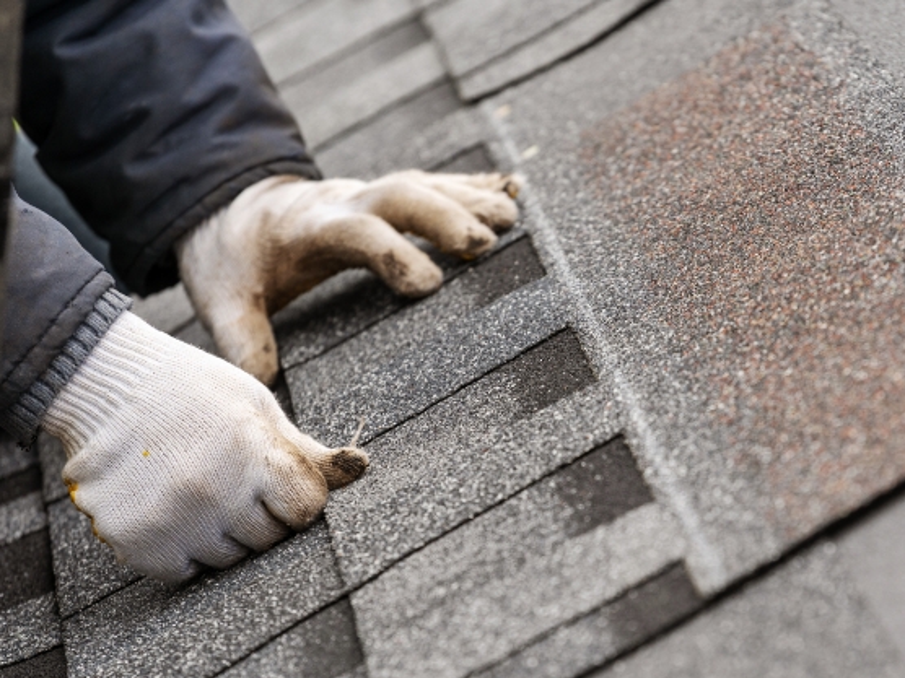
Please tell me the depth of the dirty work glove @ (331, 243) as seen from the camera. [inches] 38.1 inches
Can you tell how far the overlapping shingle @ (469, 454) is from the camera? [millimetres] 834 millimetres
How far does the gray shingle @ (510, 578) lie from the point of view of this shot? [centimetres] 76.5 centimetres
